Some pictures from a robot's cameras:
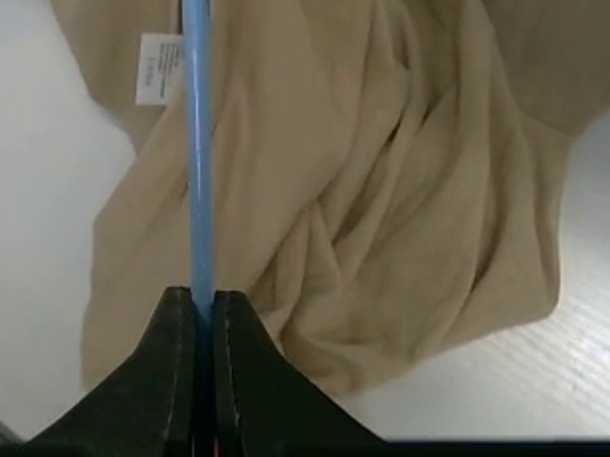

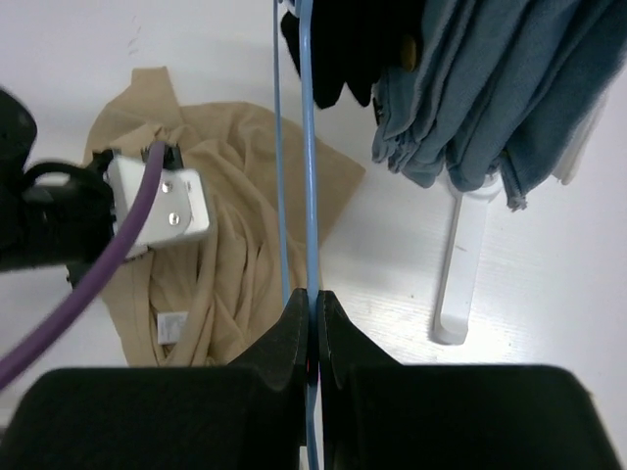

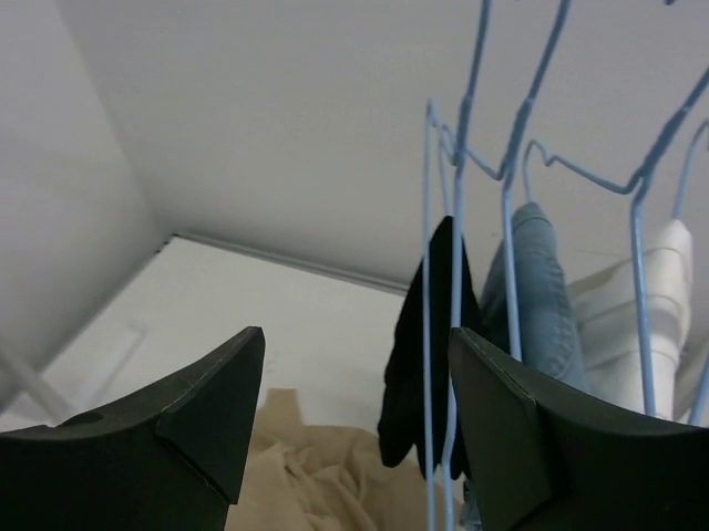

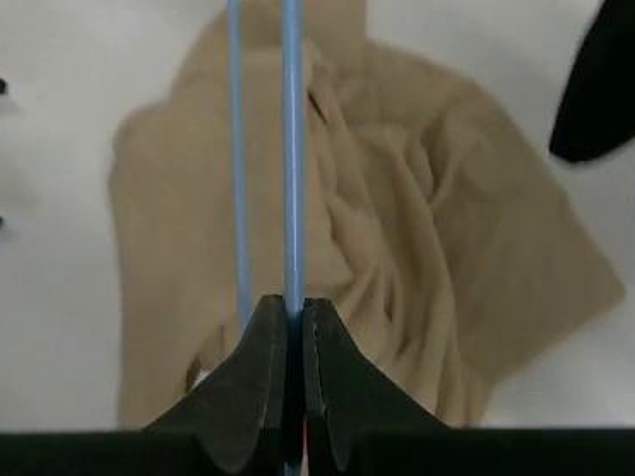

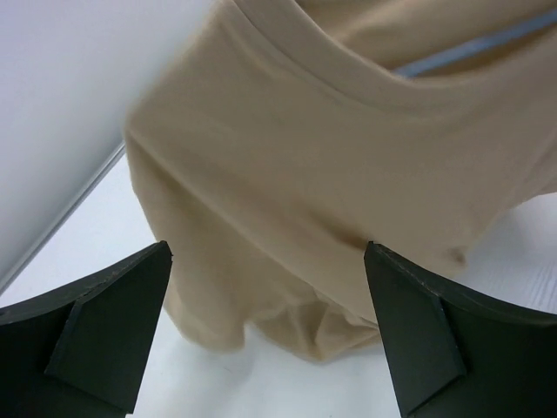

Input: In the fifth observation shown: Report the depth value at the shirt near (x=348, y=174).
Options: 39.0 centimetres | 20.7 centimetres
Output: 20.7 centimetres
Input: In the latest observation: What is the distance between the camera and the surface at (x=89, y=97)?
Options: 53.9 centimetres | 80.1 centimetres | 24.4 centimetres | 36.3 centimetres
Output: 53.9 centimetres
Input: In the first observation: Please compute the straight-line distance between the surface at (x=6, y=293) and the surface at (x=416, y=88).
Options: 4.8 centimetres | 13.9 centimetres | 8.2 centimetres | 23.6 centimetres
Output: 23.6 centimetres
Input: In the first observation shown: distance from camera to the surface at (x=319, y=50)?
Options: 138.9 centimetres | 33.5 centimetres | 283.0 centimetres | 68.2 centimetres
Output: 33.5 centimetres
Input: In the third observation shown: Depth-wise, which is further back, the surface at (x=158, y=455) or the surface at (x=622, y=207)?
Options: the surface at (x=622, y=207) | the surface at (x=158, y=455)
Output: the surface at (x=622, y=207)
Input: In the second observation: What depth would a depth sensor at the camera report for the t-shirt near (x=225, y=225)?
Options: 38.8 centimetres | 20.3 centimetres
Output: 38.8 centimetres
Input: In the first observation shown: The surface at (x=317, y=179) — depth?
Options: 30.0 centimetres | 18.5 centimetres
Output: 30.0 centimetres
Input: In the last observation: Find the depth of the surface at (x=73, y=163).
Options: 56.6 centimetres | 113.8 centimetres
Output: 56.6 centimetres
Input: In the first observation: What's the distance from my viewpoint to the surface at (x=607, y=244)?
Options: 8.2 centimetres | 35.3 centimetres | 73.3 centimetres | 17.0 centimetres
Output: 35.3 centimetres
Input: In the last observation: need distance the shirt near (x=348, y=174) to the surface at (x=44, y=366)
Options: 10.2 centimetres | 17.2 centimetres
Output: 17.2 centimetres
